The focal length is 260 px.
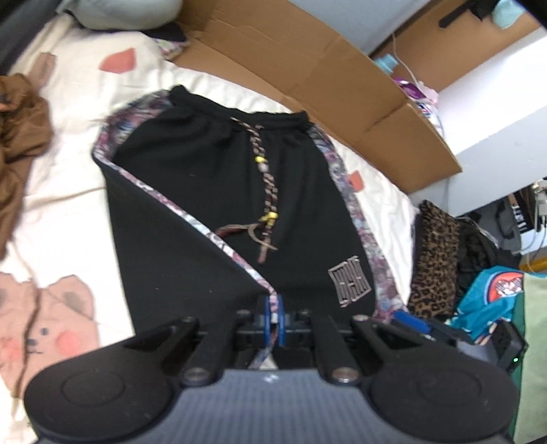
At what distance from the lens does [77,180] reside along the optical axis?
0.265m

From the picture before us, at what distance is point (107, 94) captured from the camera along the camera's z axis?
29.0 cm

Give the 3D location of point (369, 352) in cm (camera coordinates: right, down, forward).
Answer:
(3.2, 3.7, 7.1)

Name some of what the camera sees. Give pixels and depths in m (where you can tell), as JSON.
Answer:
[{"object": "brown garment", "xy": [21, 137]}, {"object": "cardboard", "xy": [308, 79], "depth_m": 0.480}, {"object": "leopard-print cloth", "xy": [434, 256], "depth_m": 0.508}, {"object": "black shorts", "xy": [212, 178], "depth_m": 0.346}, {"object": "bed", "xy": [68, 191], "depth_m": 0.255}]

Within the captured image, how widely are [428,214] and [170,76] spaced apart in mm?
657

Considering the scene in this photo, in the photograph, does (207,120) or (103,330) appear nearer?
(103,330)

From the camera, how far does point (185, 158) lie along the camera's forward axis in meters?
0.330

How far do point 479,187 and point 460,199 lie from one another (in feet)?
0.236

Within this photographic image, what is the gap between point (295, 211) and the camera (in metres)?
0.405

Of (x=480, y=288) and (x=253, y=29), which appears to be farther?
(x=480, y=288)

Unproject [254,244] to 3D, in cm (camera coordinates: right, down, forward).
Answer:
(-2.1, 1.1, 34.2)

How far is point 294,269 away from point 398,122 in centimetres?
41.1

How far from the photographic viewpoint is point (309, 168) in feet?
1.432

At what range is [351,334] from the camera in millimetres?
85

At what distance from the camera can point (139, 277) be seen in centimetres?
26.4

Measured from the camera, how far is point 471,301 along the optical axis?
53.9 centimetres

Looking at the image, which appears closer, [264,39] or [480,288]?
[264,39]

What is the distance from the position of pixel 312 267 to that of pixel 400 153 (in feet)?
1.268
